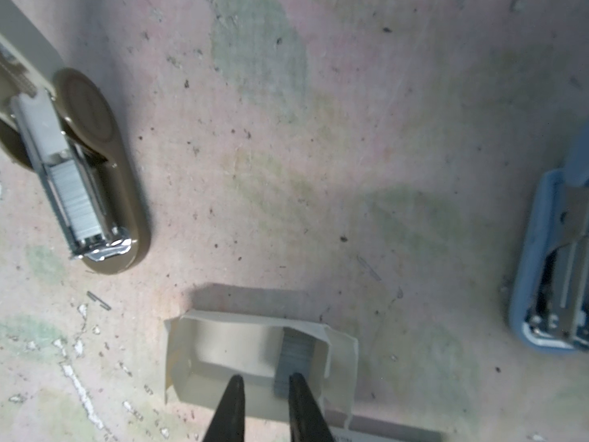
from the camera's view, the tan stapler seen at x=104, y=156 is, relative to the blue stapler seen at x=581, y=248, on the left.
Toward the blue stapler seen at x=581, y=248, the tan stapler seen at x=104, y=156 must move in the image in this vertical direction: down.
